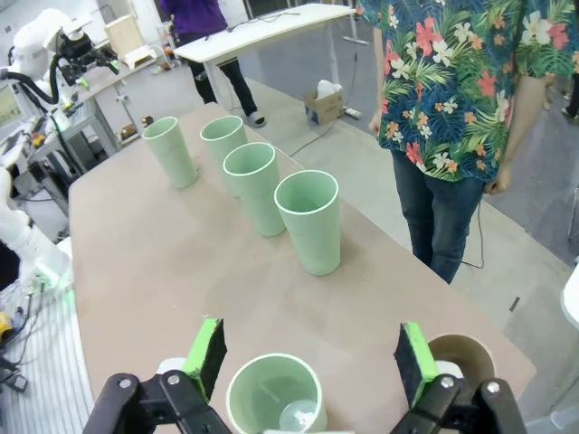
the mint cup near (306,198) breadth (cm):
7.3
